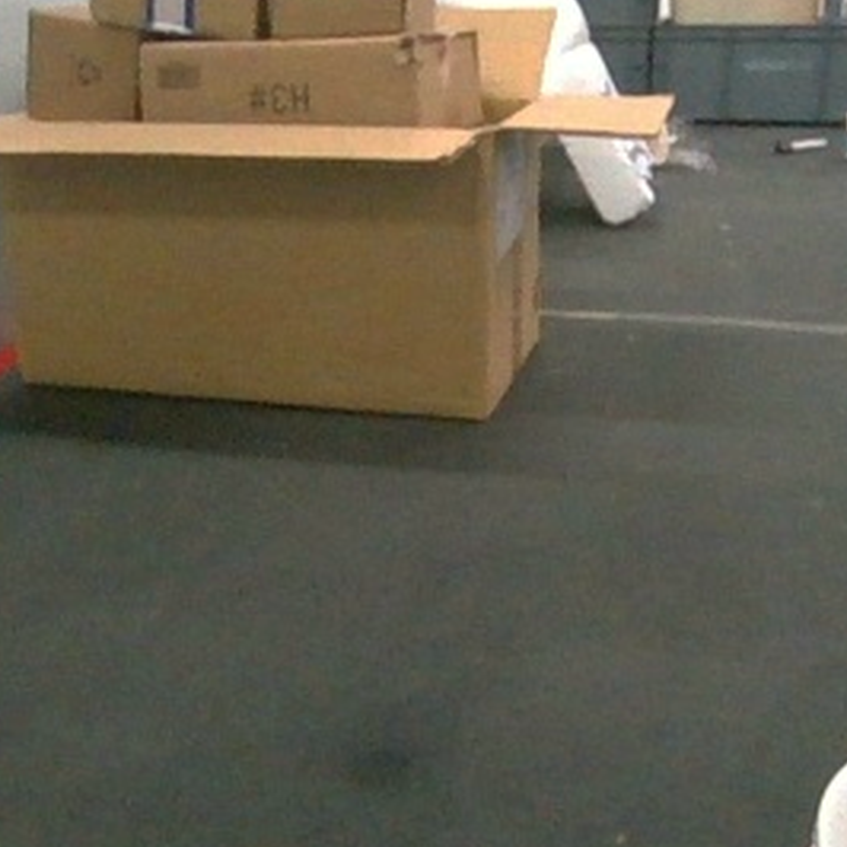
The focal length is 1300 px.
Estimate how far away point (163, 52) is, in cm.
112.4
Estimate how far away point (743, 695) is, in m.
0.72
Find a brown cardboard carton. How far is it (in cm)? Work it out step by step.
Location: (81, 62)
Endpoints: (27, 65), (138, 65)
Span in the image = 138 − 27 = 111 px
Actual span ≈ 10.0 cm
Depth = focal length × actual span ÷ span in the image = 1300 × 10.0 ÷ 111 = 117.1 cm
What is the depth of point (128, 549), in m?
0.91
